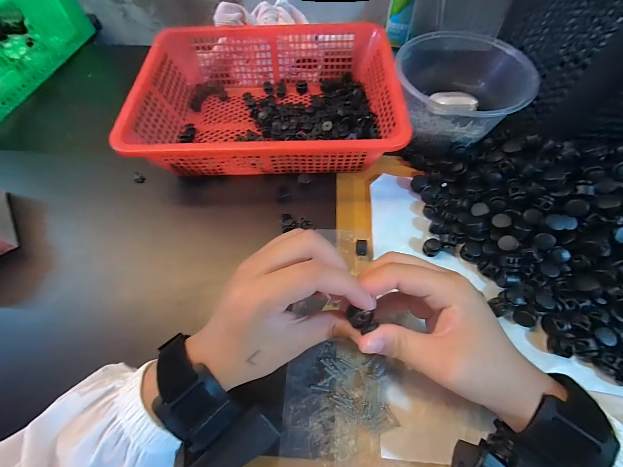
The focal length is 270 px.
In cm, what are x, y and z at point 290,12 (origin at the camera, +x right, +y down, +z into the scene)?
(-3.0, -31.9, 39.3)

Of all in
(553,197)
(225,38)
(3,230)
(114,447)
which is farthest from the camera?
(225,38)

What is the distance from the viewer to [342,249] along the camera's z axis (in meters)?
0.290

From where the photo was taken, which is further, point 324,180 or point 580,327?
point 324,180

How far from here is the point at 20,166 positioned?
1.329ft

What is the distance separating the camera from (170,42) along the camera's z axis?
360 millimetres

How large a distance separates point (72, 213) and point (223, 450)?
0.519 meters

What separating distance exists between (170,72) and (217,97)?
0.064 m

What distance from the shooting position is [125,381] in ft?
0.634

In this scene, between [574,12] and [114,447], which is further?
[574,12]

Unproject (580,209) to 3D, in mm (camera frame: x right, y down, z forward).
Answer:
(253, -22, 257)

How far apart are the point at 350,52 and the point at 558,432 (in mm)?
443

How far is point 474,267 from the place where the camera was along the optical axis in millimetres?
275

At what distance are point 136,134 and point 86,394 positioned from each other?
0.240 metres

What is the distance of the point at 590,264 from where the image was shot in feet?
0.806

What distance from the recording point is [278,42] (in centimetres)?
37.5

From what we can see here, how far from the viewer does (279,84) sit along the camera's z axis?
1.321 ft

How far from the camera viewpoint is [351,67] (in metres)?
0.394

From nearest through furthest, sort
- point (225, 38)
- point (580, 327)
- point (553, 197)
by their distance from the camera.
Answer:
1. point (580, 327)
2. point (553, 197)
3. point (225, 38)

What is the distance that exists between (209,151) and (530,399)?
0.332 metres

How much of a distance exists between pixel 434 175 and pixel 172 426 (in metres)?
0.329

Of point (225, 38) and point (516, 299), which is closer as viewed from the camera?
point (516, 299)

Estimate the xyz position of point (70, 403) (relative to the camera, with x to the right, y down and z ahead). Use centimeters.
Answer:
(-16.1, 11.3, 18.2)
